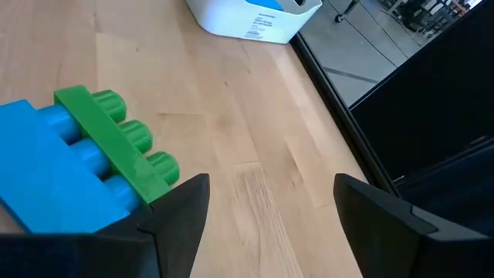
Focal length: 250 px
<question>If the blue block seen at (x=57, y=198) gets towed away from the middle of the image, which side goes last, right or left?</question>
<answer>Right</answer>
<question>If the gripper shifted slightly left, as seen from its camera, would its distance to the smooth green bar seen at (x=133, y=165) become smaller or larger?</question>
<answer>Smaller</answer>
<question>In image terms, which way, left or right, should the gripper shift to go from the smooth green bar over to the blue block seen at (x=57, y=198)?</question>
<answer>Left</answer>
